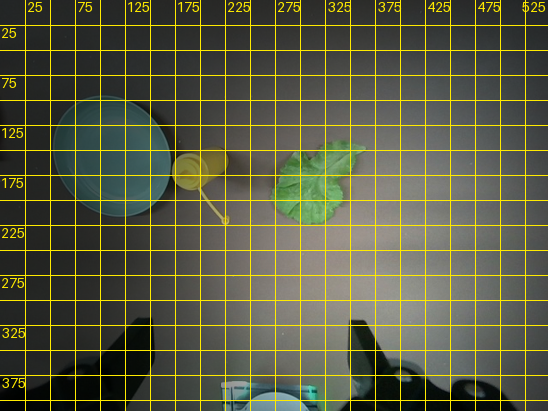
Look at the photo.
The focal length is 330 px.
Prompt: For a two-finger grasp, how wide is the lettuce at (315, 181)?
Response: 0.099 m, roughly.

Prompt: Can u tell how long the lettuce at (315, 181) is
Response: Maybe 0.141 m.

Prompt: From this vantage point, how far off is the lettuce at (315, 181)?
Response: The depth is 0.544 m.

